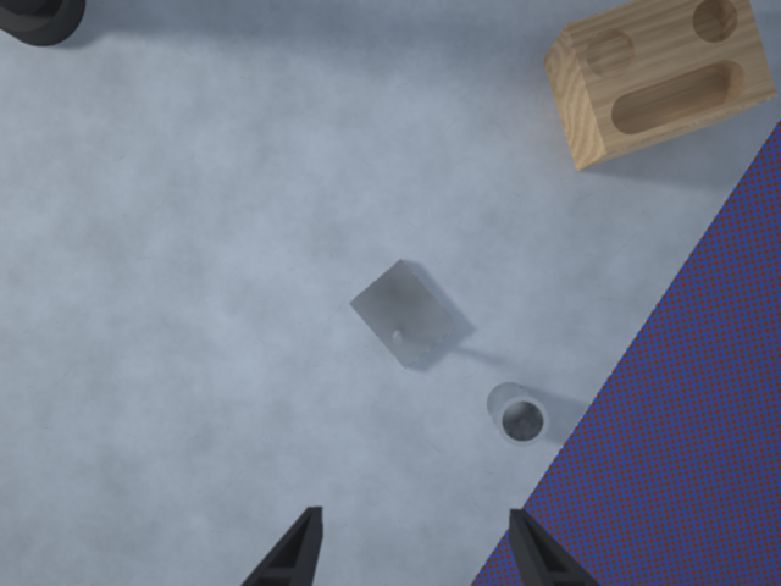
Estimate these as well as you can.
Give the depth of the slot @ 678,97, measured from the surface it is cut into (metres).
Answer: 0.019
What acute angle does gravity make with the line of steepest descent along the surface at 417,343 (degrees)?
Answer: 90
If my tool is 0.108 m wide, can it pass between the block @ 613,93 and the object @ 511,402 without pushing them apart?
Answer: Yes.
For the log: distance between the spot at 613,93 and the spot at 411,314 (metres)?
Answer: 0.245
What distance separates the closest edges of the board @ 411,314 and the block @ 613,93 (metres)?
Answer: 0.178
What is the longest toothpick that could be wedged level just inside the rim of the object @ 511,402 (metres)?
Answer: 0.035
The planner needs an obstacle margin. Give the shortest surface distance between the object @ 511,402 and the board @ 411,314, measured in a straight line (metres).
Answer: 0.070
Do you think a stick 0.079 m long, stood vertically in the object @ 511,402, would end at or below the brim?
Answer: No.
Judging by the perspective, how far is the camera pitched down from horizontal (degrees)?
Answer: 86
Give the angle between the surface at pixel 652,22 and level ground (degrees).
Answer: 0
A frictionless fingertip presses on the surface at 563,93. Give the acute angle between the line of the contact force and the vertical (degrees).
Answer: 90
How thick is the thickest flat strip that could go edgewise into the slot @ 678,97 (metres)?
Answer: 0.033
